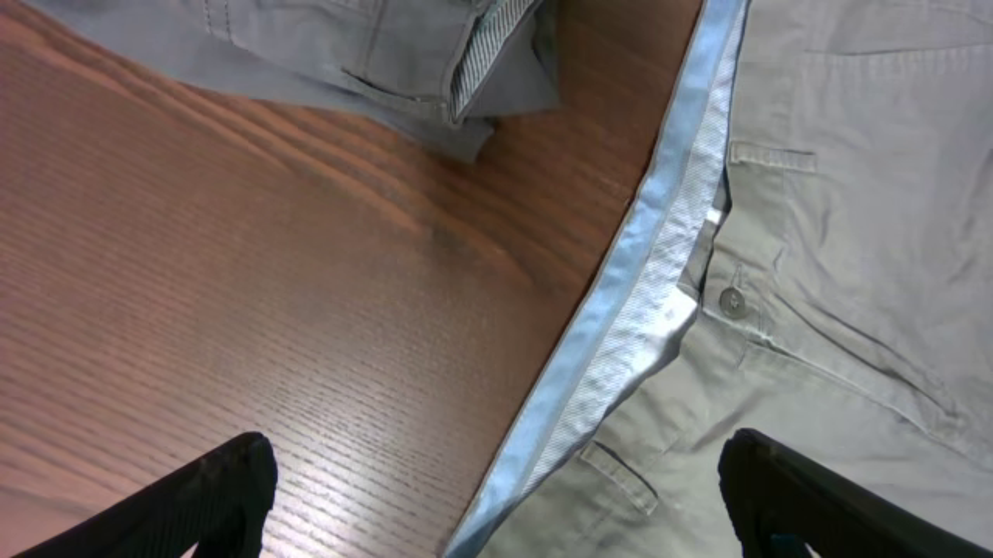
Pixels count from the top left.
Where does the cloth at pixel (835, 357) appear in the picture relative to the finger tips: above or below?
above
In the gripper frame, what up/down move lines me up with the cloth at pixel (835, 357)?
0.096 metres down
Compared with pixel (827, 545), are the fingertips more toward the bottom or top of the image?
top
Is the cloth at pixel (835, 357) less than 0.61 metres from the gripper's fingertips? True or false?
true
